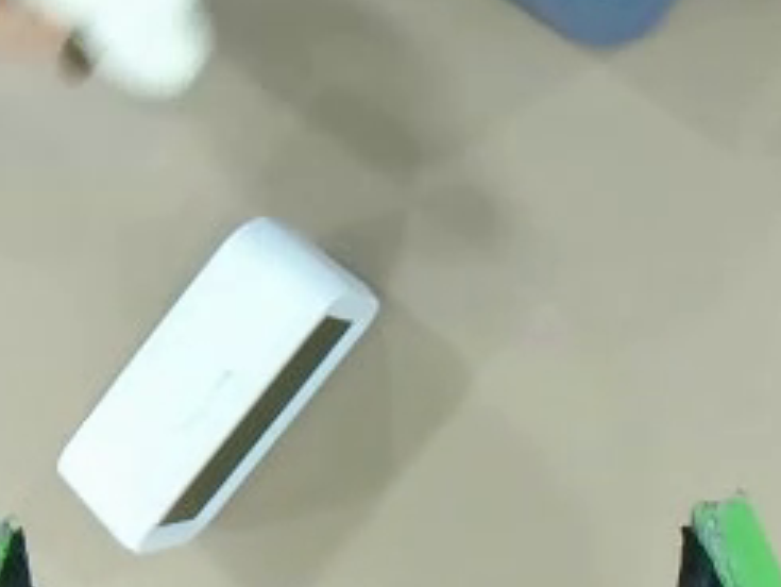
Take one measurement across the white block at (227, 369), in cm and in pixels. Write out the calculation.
Actual span: about 13.6 cm
Edges: (102, 526), (321, 252)
Apparent span = sqrt((321 - 102)^2 + (526 - 252)^2) = 351 px
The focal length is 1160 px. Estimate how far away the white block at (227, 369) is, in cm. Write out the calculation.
Depth = focal length * actual span / apparent span = 1160 * 13.6 / 351 = 44.9 cm
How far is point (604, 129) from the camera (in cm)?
46.8
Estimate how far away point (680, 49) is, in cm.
46.3
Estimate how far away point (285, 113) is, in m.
0.505
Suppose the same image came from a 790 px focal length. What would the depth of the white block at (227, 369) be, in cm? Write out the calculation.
Depth = focal length * actual span / apparent span = 790 * 13.6 / 351 = 30.6 cm
